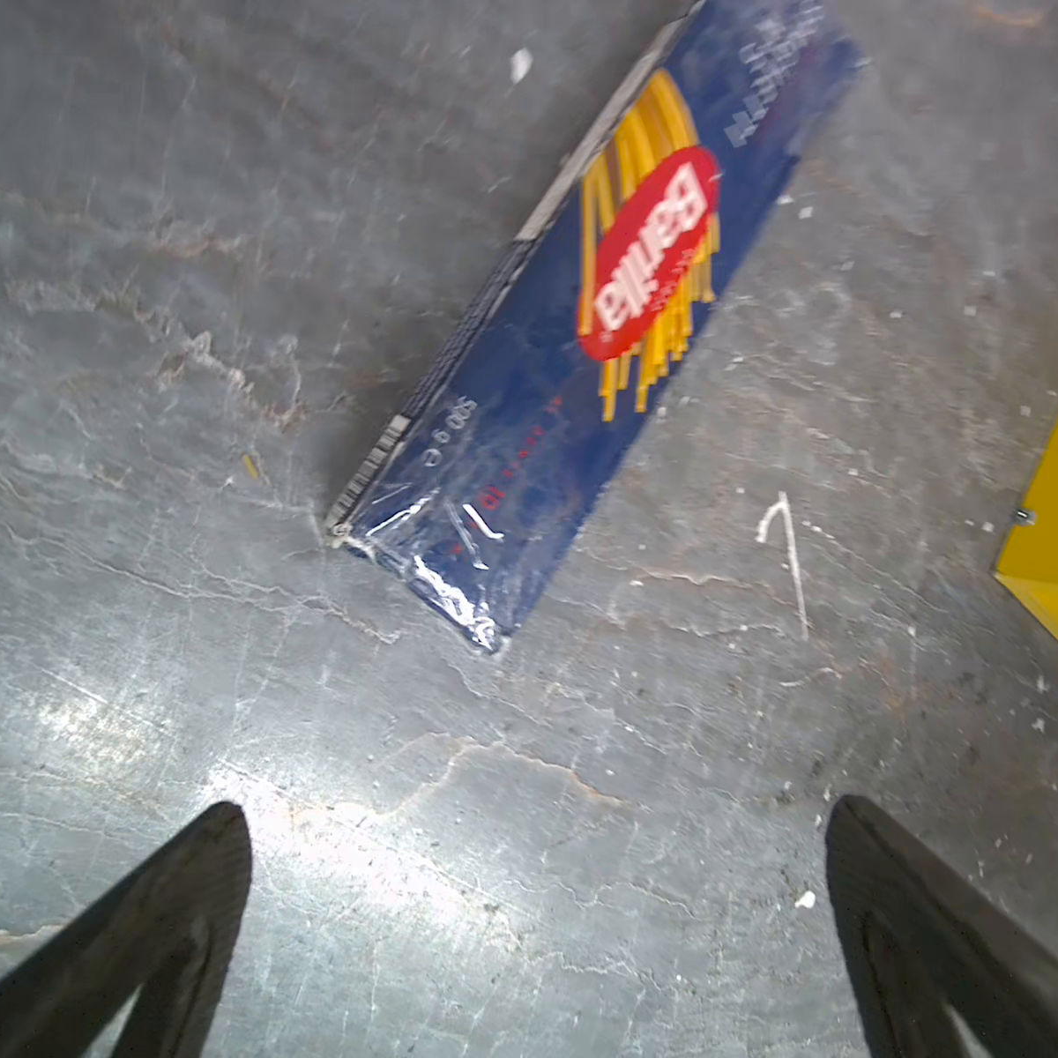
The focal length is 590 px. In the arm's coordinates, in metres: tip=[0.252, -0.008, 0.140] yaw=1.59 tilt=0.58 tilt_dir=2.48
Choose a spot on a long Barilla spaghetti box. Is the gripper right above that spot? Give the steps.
Long Barilla spaghetti box: at (491, 465)
Spot straight below the gripper: (395, 643)
Error right in the picture ≈ 0.023 m
Error up in the picture ≈ 0.060 m
Picture right, in the arm's axes = (cos(yaw), sin(yaw)) = (cos(1.59), sin(1.59)) = (-0.019, 1.000)
Picture up, in the arm's axes = (-sin(yaw), cos(yaw)) = (-1.000, -0.019)
Move = error right × picture right + error up × picture up = 0.023 × (-0.019, 1.000) + 0.060 × (-1.000, -0.019) = (-0.060, 0.022) m
New position = tip + move = (0.252, -0.008) + (-0.060, 0.022) = (0.192, 0.014) m
Distance to move = √((-0.060)² + 0.022²) = 0.064 m
Lined up (within 0.02 m)? 0.064 ≥ 0.02, so no
